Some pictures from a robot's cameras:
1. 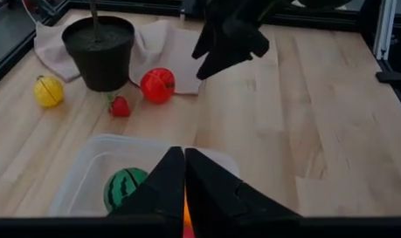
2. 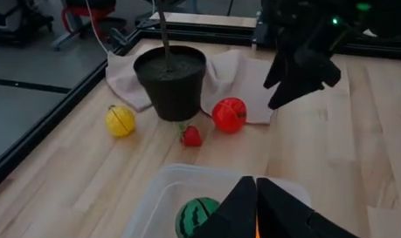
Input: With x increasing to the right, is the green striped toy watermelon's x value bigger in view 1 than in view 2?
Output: No
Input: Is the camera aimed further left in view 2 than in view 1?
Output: Yes
